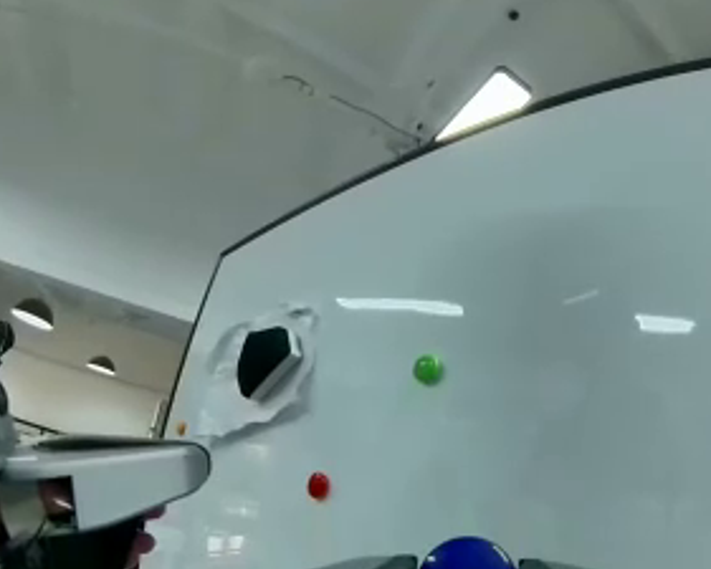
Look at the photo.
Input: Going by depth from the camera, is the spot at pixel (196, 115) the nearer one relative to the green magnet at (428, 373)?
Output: No.
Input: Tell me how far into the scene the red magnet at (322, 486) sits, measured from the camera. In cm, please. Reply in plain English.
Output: 40.1cm.
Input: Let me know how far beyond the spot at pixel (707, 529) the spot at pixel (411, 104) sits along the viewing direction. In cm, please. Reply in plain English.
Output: I'd say 265.9cm.
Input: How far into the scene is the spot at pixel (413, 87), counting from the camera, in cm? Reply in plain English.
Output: About 267.9cm from the camera.
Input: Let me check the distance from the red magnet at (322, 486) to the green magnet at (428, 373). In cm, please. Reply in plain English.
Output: Roughly 18.4cm.
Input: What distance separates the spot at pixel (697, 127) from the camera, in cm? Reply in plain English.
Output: About 29.5cm.
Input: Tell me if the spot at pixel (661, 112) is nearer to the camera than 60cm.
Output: Yes.
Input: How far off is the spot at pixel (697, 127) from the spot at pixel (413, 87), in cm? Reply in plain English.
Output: Roughly 268.2cm in a straight line.
